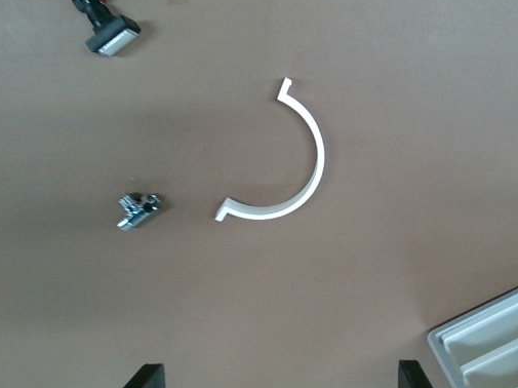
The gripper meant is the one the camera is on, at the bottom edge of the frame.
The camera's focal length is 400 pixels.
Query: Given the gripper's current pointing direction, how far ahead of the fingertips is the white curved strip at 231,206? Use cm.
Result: 34.9
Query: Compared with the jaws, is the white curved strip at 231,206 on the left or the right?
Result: left
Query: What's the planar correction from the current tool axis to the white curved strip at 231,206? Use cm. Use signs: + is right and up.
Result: (-8.9, 5.0)
